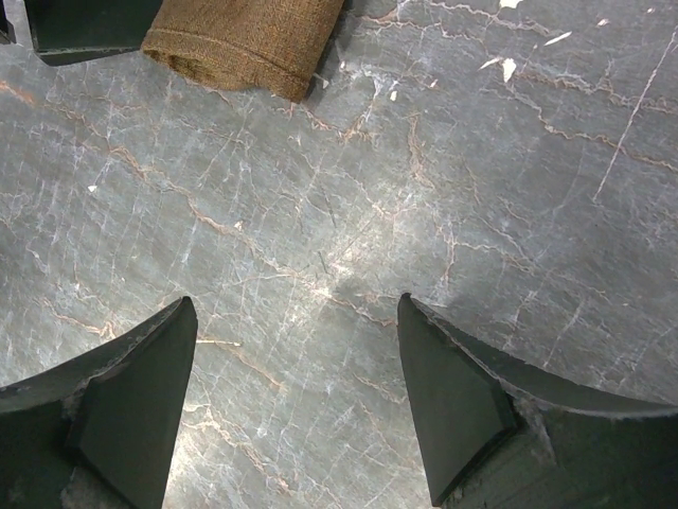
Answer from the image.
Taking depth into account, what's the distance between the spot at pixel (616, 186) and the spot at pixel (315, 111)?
11.7 centimeters or so.
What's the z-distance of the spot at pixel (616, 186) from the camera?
Around 15.8 centimeters.
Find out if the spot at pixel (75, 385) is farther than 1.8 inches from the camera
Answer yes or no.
yes
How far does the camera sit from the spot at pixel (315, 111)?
19.9 centimeters, roughly.
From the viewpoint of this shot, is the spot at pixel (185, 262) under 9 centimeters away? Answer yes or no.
no
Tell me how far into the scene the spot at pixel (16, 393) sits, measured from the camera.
Its depth is about 7.0 centimeters.
